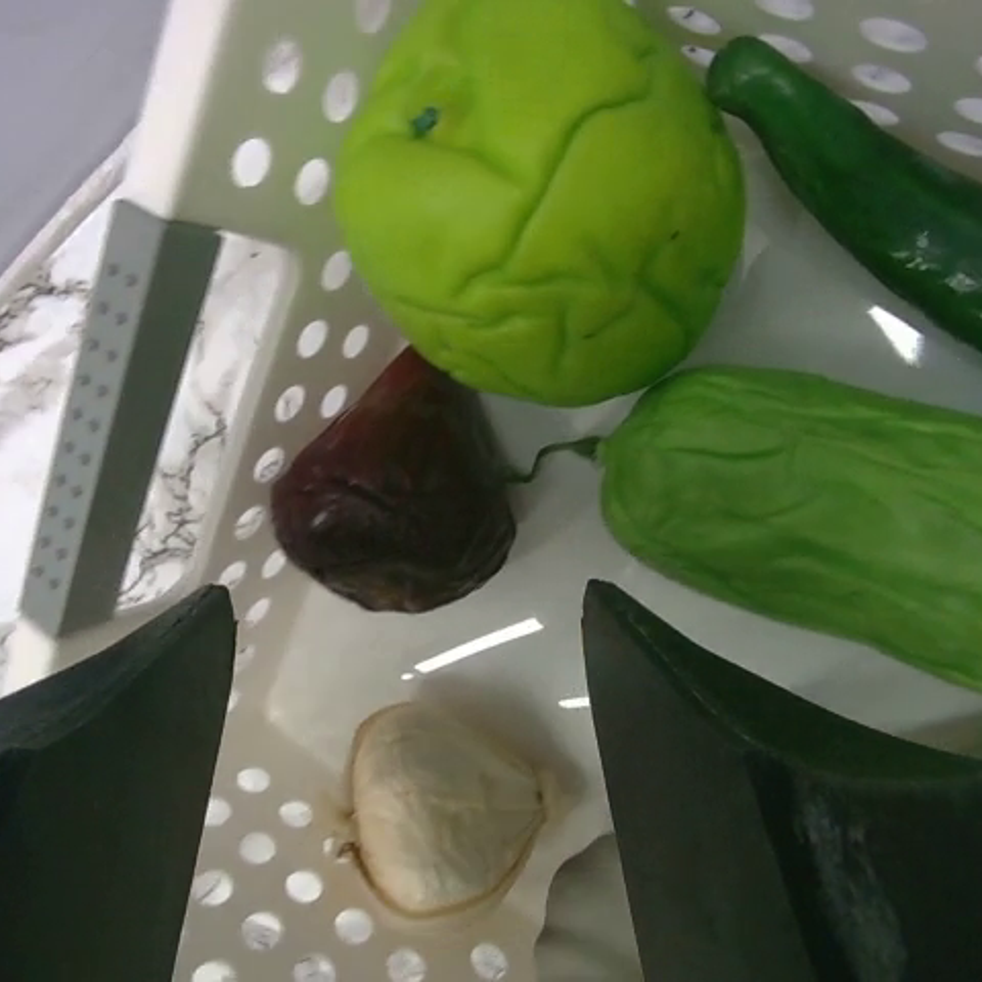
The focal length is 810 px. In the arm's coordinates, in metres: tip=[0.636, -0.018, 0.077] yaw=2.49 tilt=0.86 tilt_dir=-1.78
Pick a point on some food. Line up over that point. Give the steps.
Food: pixel (541, 179)
Spot straight below the gripper: (456, 578)
Offset right in the picture ≈ 0.031 m
Offset up in the picture ≈ 0.068 m
Picture right, in the arm's axes = (cos(yaw), sin(yaw)) = (cos(2.49), sin(2.49)) = (-0.795, 0.606)
Picture up, in the arm's axes = (-sin(yaw), cos(yaw)) = (-0.606, -0.795)
Move = offset right × picture right + offset up × picture up = 0.031 × (-0.795, 0.606) + 0.068 × (-0.606, -0.795) = (-0.066, -0.035) m
Goal = tip + move = (0.636, -0.018) + (-0.066, -0.035) = (0.570, -0.053) m
Distance to move = √((-0.066)² + (-0.035)²) = 0.075 m
Lined up before the move (within 0.02 m)? 0.075 ≥ 0.02, so no
